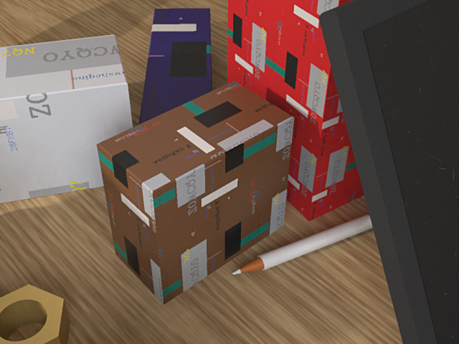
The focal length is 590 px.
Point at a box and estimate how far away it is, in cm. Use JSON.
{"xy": [196, 186], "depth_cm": 28.9}
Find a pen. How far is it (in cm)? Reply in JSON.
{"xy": [308, 244], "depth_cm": 34.8}
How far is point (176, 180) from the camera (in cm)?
27.7
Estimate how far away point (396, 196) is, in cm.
19.9
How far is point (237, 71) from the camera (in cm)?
38.5
